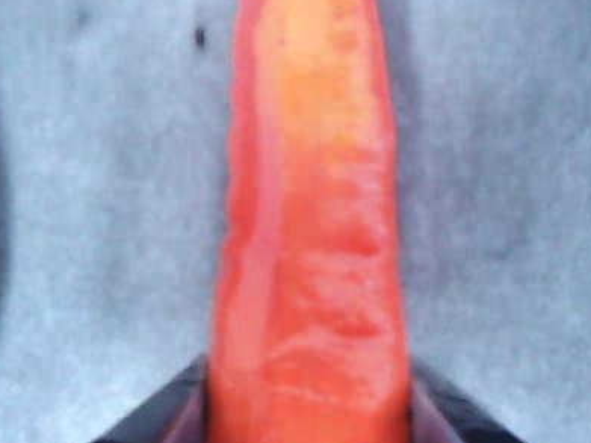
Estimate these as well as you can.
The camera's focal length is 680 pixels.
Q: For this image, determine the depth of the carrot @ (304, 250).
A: The depth is 10.8 centimeters.
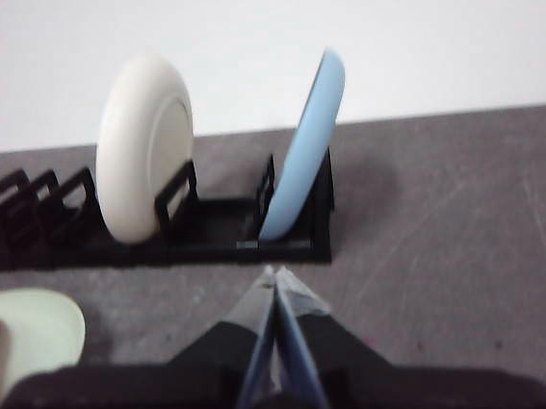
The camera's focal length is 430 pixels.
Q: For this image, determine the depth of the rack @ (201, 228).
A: The depth is 50.7 centimeters.
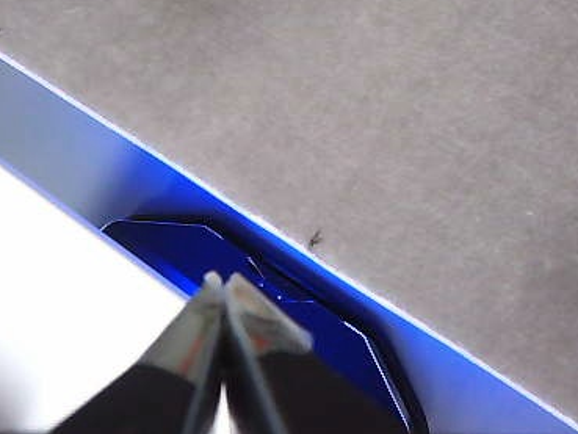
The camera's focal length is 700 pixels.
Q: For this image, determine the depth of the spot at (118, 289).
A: The depth is 36.0 centimeters.
